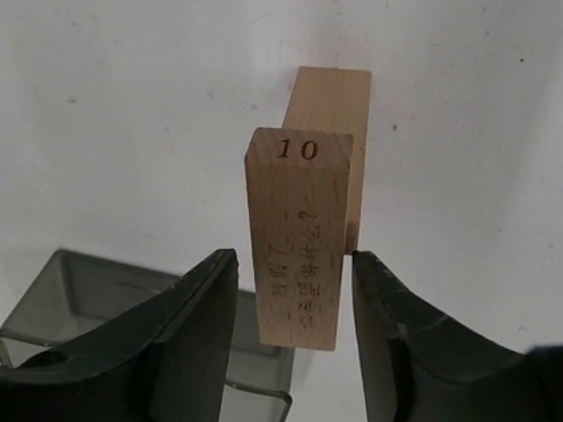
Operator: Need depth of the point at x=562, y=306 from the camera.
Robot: 285 millimeters
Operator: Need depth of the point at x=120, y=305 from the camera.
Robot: 348 millimeters
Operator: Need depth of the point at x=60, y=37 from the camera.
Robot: 221 millimeters
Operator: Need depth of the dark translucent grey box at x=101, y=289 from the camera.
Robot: 339 millimeters
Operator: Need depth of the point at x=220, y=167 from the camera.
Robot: 255 millimeters
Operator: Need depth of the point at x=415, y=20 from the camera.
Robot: 191 millimeters
